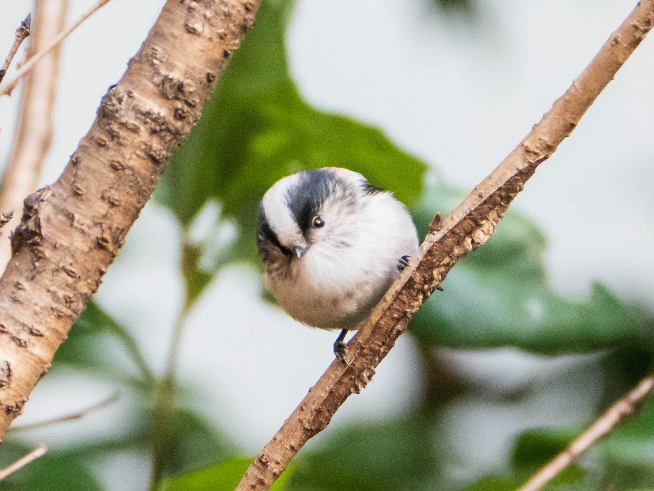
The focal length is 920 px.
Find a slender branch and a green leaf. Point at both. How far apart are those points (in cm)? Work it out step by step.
Slender branch: pixel (68, 417), depth ≈ 28.5 cm
Green leaf: pixel (515, 296), depth ≈ 40.9 cm
Difference in the image plane ≈ 16.6 cm
Depth difference = 40.9 − 28.5 = 12.4 cm
Straight-line distance = √(difference in the image plane² + depth difference²) = √(16.6² + 12.4²) = 20.7 cm
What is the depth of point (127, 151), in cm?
27.5
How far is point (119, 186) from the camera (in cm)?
27.6
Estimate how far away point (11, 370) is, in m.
0.267
